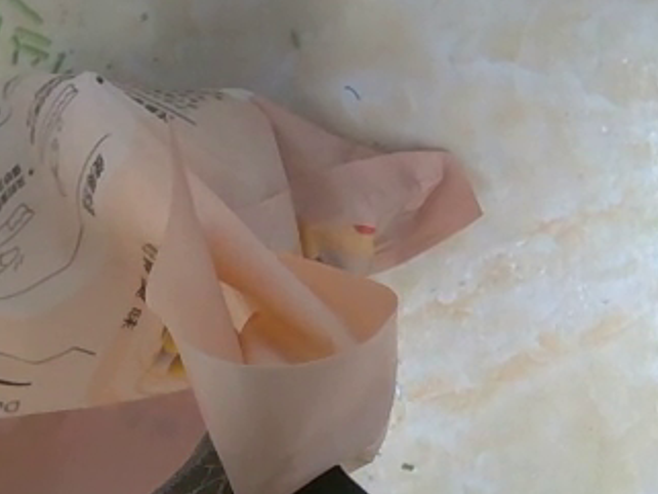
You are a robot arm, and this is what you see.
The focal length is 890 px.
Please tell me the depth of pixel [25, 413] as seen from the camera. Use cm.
Close to 19.2 cm.
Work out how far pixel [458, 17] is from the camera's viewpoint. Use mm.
Estimated at 297 mm.
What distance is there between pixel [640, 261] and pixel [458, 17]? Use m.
I'd say 0.102 m.
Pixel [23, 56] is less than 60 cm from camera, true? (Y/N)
Y
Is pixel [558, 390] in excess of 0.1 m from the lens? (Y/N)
Y
